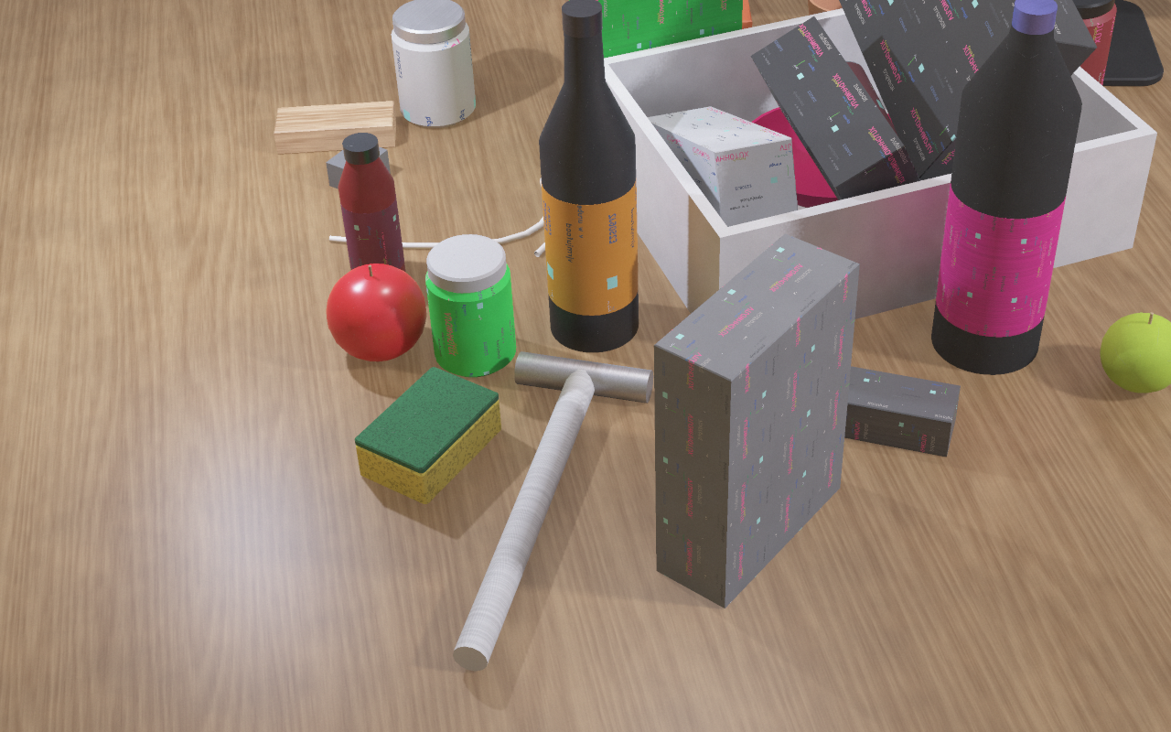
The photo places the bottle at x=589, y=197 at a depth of 1.31 meters.
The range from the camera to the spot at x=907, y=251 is 1.40 meters.
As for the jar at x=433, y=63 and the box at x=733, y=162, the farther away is the jar.
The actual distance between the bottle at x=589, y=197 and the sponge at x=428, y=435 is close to 0.22 meters.
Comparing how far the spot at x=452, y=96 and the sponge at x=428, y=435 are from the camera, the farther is the spot at x=452, y=96.
